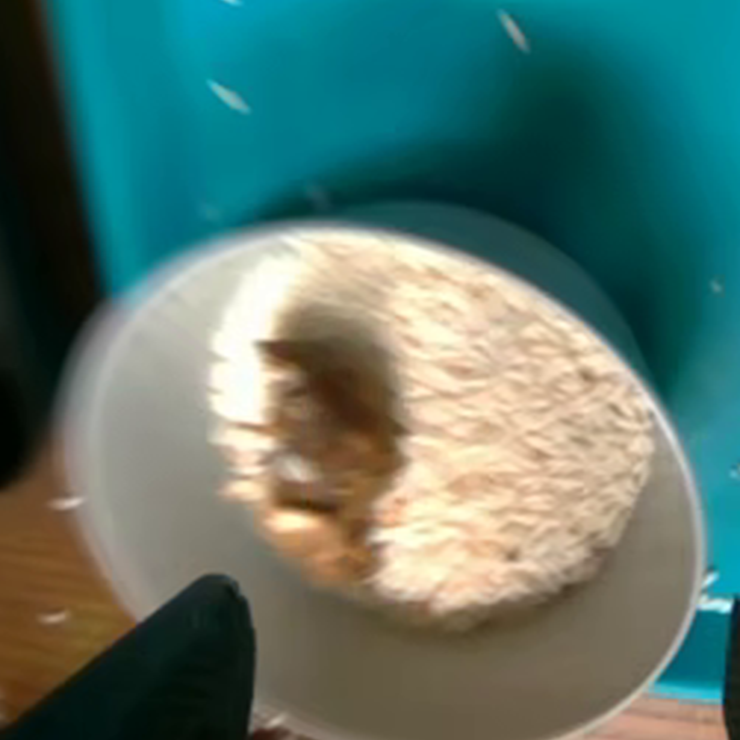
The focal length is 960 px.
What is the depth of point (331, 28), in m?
0.186
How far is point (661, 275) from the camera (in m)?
0.194
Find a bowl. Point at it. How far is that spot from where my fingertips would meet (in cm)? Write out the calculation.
Where the fingertips would meet: at (481, 627), depth ≈ 9.5 cm
Bowl: at (387, 688), depth ≈ 21.2 cm
Forward = object depth - fingertip depth = 21.2 - 9.5 = 11.7 cm
Right of the fingertips ≈ -2.2 cm
Down from the fingertips ≈ 5.5 cm
Total distance = sqrt(forward^2 + right^2 + down^2) = sqrt(11.7^2 + (-2.2)^2 + 5.5^2) = 13.1 cm
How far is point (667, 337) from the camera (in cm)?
20.0
